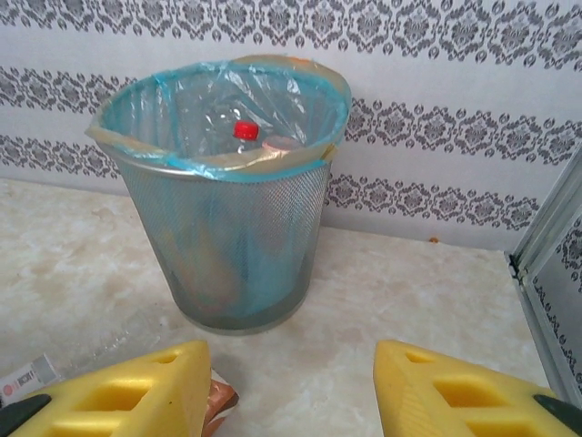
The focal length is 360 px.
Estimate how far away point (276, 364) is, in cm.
46.1
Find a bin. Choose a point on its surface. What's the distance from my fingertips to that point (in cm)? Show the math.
Where the fingertips would meet: pixel (293, 357), depth ~ 9.3 cm
Bin: pixel (228, 190), depth ~ 30.8 cm
Forward = object depth - fingertip depth = 30.8 - 9.3 = 21.5 cm
Right of the fingertips ~ -5.4 cm
Down from the fingertips ~ -6.2 cm
Distance = sqrt(forward**2 + right**2 + down**2) = sqrt(21.5**2 + (-5.4)**2 + (-6.2)**2) = 23.0 cm
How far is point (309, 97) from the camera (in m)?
0.449
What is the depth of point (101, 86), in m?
0.582
